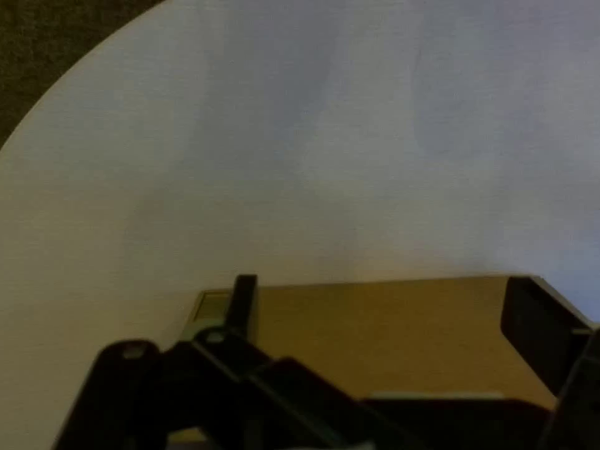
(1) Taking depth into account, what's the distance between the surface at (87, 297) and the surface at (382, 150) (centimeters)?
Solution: 45.6 centimeters
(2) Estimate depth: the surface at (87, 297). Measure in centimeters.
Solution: 65.0 centimeters
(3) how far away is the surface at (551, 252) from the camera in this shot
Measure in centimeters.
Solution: 61.3 centimeters
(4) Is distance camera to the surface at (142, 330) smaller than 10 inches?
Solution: nope
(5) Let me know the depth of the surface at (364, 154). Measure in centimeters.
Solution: 56.5 centimeters
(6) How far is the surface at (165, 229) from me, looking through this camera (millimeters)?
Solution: 608 millimeters
